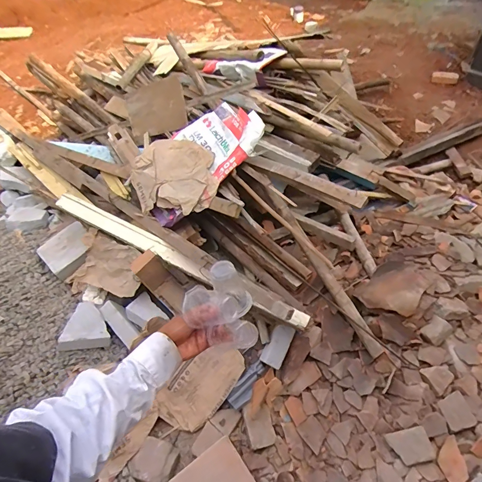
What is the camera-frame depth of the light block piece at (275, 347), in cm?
147.8
